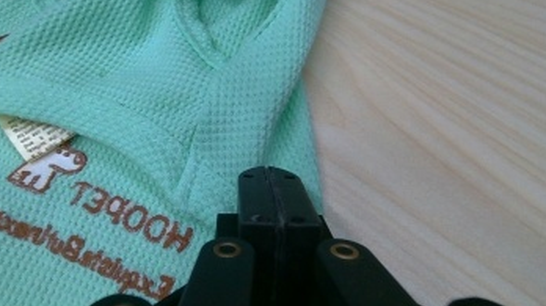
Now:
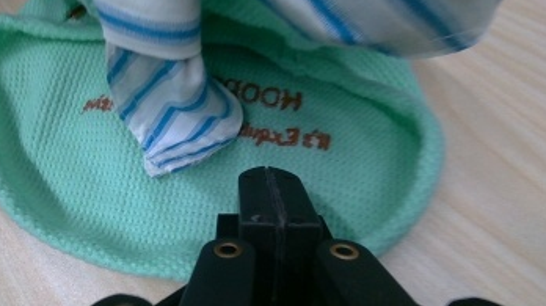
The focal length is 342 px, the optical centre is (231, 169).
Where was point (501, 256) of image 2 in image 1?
[395, 221]
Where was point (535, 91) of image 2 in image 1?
[432, 71]
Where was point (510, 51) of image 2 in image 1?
[411, 35]
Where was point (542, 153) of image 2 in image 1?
[435, 126]
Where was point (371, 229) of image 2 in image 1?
hidden
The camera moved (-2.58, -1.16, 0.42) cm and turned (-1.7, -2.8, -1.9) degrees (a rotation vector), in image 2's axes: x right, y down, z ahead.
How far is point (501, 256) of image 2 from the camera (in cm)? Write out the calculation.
Match in image 1: (395, 221)
Lens distortion: small
Corrected for the turn = (395, 221) rotated by (1.7, 2.8, 1.9) degrees = (414, 218)
Parallax in x = 414 - 501 = -87 px
Pixels from centre = 414 - 231 = 183 px
Depth = (focal length × move right - pixels from centre × move ahead) / parallax = (342 × (-2.58) - 183 × 0.42) / (-87) = (-882.36 - 76.86) / (-87) = -959.22 / (-87) = 11.0 cm
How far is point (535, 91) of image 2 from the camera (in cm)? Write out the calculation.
Match in image 1: (432, 71)
Lens distortion: small
Corrected for the turn = (432, 71) rotated by (1.7, 2.8, 1.9) degrees = (461, 64)
Parallax in x = 461 - 535 = -74 px
Pixels from centre = 461 - 231 = 230 px
Depth = (focal length × move right - pixels from centre × move ahead) / parallax = (342 × (-2.58) - 230 × 0.42) / (-74) = (-882.36 - 96.6) / (-74) = -978.96 / (-74) = 13.2 cm
